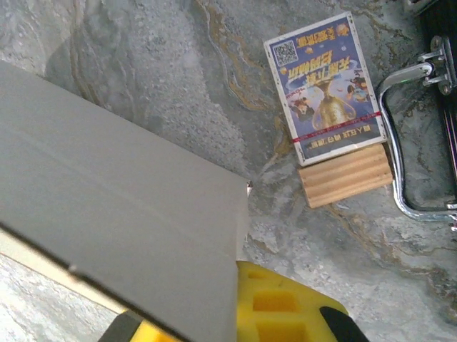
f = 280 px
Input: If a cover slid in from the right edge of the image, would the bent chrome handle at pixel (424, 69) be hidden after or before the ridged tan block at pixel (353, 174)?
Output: before
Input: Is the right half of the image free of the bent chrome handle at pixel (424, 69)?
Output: no
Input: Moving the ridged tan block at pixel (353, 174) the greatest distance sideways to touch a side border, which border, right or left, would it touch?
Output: left
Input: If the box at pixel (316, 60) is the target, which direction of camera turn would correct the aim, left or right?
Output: right
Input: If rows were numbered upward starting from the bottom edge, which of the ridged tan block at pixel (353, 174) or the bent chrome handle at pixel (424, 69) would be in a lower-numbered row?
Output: the ridged tan block
